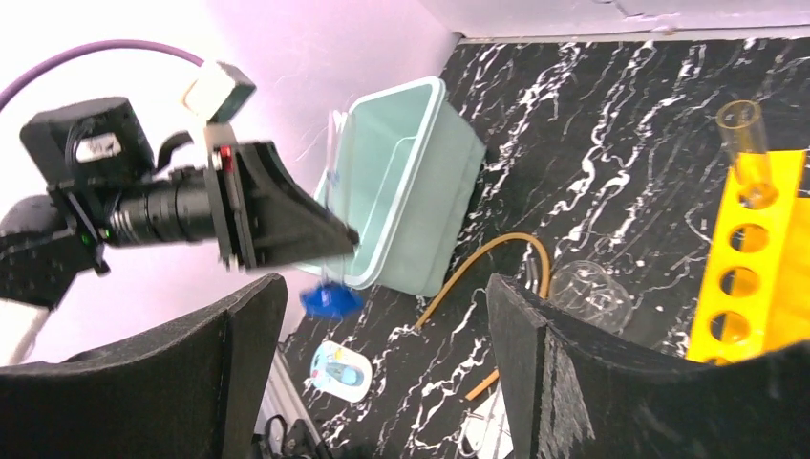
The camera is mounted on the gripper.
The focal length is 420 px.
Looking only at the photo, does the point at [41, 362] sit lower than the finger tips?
Yes.
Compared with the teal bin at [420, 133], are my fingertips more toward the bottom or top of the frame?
The fingertips are nearer the bottom of the frame than the teal bin at [420, 133].
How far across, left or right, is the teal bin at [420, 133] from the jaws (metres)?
Looks like 0.031 metres right.
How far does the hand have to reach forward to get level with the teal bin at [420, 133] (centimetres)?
33.8 centimetres ahead.
